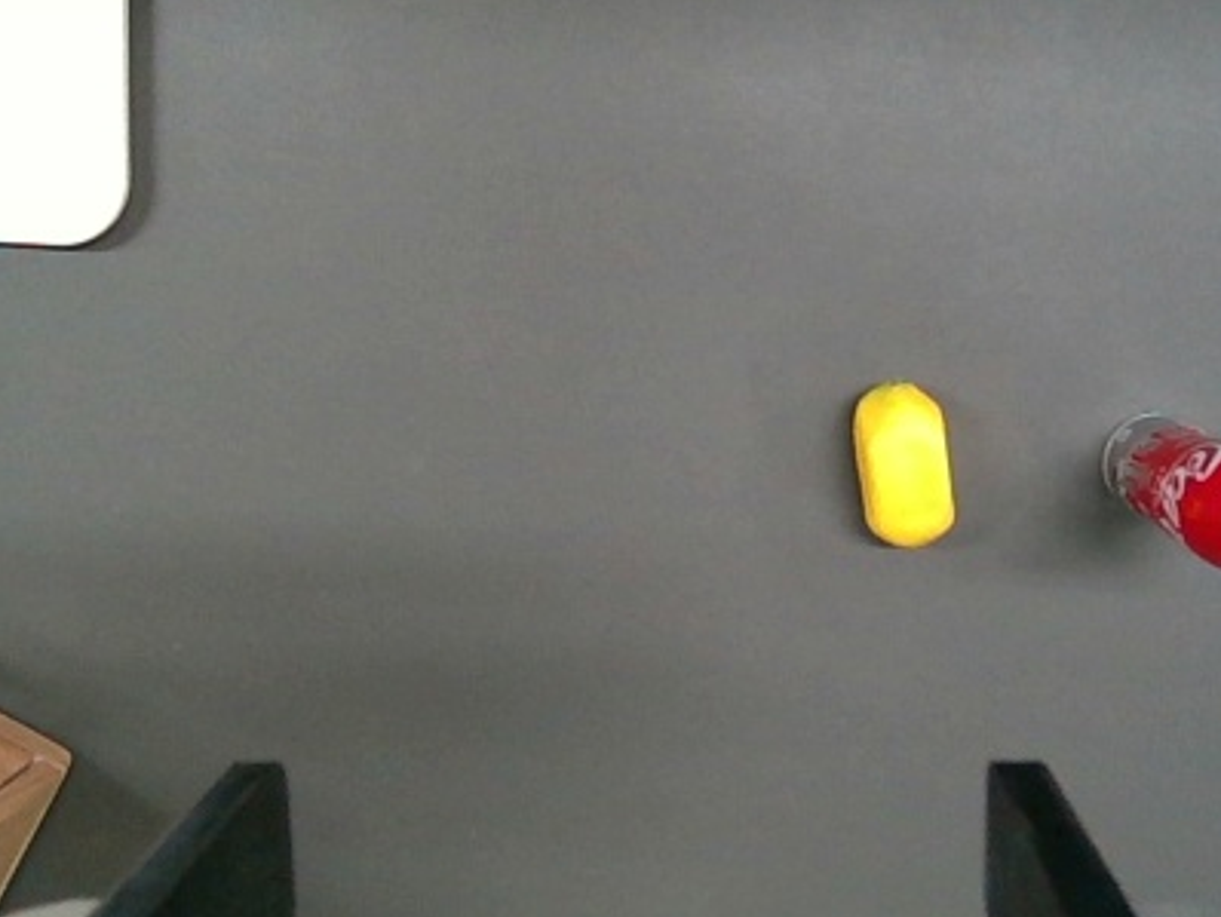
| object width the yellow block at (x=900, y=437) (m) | 0.044 |
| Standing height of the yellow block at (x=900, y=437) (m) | 0.046 |
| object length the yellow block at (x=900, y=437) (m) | 0.079 |
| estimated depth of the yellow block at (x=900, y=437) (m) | 0.564 |
